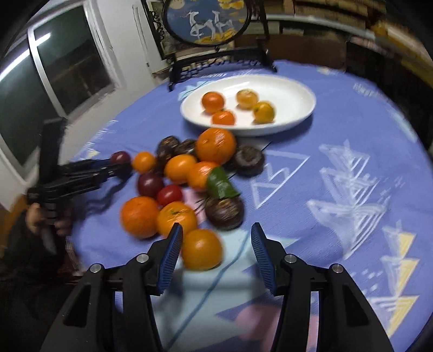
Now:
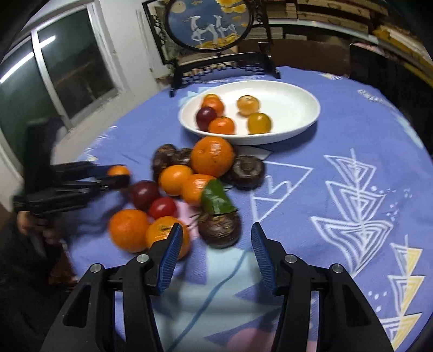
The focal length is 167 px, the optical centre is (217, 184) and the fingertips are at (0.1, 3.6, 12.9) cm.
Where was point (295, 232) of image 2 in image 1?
[292, 215]
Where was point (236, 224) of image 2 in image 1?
[240, 207]
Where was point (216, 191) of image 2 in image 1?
[221, 177]
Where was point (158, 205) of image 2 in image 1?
[165, 193]
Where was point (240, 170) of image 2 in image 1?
[241, 159]
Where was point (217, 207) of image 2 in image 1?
[221, 191]
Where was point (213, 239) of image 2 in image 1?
[219, 222]
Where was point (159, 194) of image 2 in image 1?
[165, 183]
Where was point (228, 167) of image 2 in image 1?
[230, 156]
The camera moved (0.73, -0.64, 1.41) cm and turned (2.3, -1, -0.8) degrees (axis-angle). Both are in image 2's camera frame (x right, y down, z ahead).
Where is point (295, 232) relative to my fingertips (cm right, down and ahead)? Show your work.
Match in image 1: (292, 215)
Lens distortion: too large to triangulate
Depth by eye ≈ 14.0 cm
Right of the camera ≈ 7.3 cm
Down from the camera ≈ 4.5 cm
From the fingertips = (right, down, depth) - fingertips = (7.3, 4.5, 14.0) - (0.1, 3.6, 12.9) = (7.2, 0.9, 1.1) cm
Between the fingers? no
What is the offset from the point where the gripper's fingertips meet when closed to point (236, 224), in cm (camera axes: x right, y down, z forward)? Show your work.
Match in image 1: (240, 207)
Lens distortion: small
Without the rotation = (240, 207) rotated by (-2.3, 1, 0.8) degrees = (243, 214)
Disparity in y = 214 - 224 = -10 px
Pixels from centre = 214 - 184 = 30 px
Depth = (focal length * move down - pixels from centre * move ahead) / disparity = (167 * (-0.64) - 30 * 1.41) / (-10) = (-106.88 - 42.3) / (-10) = -149.18 / (-10) = 14.9 cm
Right of the camera = (x - centre x) * depth / focal length = (236 - 217) * 14.9 / 167 = 1.7 cm
Down from the camera = (y - centre y) * depth / focal length = (224 - 184) * 14.9 / 167 = 3.6 cm
From the fingertips = (right, down, depth) - fingertips = (1.7, 3.6, 14.9) - (0.1, 3.6, 12.9) = (1.6, 0.0, 2.0) cm
Between the fingers? no
